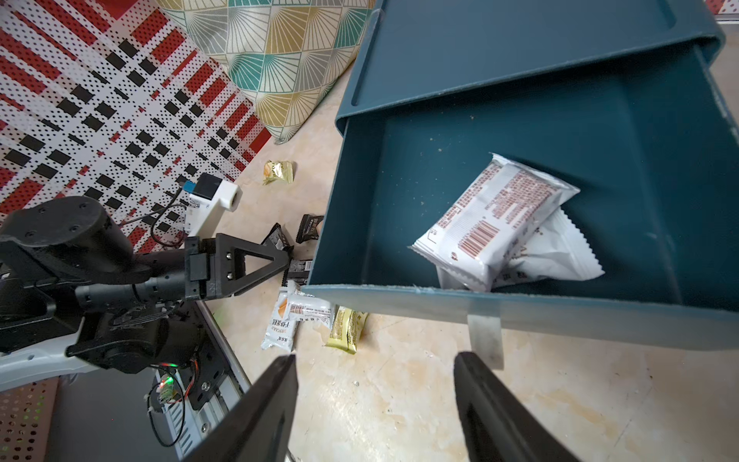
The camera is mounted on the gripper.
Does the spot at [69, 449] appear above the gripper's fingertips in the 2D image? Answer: No.
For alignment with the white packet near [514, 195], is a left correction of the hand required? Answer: no
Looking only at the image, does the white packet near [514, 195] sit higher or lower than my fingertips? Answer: In the image, the white packet near [514, 195] appears higher than the fingertips.
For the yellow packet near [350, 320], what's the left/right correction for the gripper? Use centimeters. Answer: Measured left/right from the fingertips, the yellow packet near [350, 320] sits 3 cm left.
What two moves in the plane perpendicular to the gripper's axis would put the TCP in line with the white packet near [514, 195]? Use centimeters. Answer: The in-plane displacement from the gripper axis to the white packet near [514, 195] amounts to 8 cm right and 4 cm up.
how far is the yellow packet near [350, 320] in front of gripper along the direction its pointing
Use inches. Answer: In the gripper's forward direction, the gap from the tips to the yellow packet near [350, 320] measures 7 in.
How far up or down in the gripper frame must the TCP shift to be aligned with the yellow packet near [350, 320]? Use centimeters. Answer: The TCP, moving up or down in the end effector's frame to center on the yellow packet near [350, 320], needs to go 16 cm down.
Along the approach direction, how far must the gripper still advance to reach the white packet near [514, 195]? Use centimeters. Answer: The fingertips would come level with the white packet near [514, 195] after a forward move of 8 cm.
